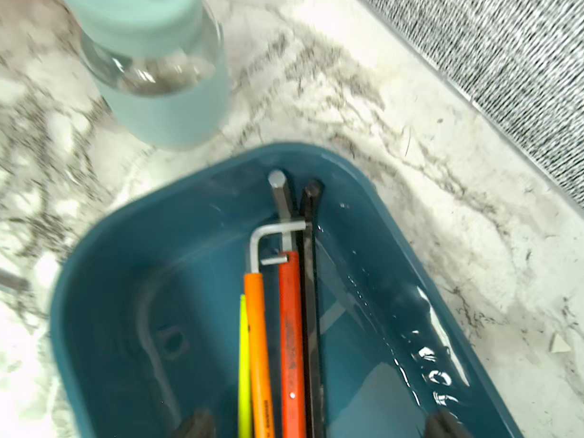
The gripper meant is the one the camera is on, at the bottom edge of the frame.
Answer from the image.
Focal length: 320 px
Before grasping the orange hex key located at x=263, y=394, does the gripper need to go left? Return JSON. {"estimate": true}
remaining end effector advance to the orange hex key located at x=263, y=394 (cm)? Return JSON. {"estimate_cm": 7.0}
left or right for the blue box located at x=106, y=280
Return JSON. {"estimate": "left"}
